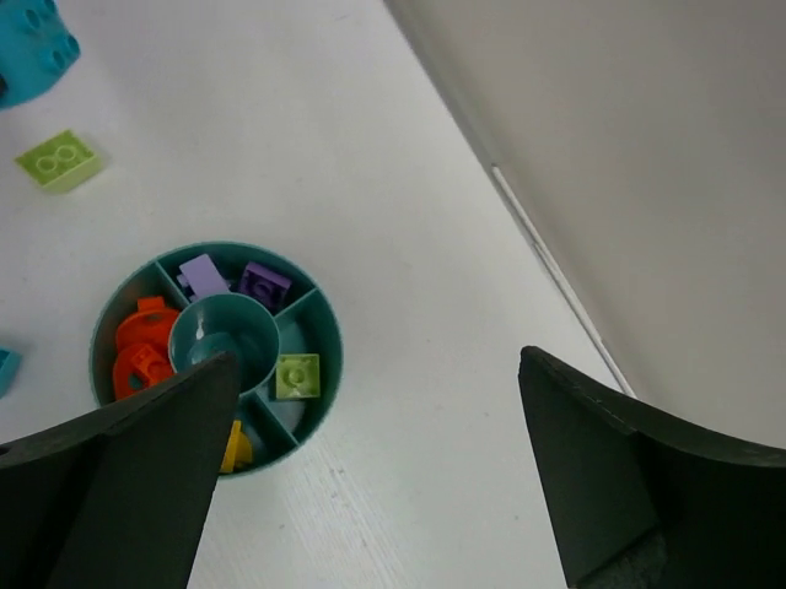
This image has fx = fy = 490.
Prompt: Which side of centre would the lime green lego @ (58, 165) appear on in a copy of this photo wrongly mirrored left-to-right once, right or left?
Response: right

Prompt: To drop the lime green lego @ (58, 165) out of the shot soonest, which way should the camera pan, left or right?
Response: right

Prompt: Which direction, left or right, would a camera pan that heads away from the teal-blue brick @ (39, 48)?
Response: right

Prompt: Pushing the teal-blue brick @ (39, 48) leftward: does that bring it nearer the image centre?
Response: no

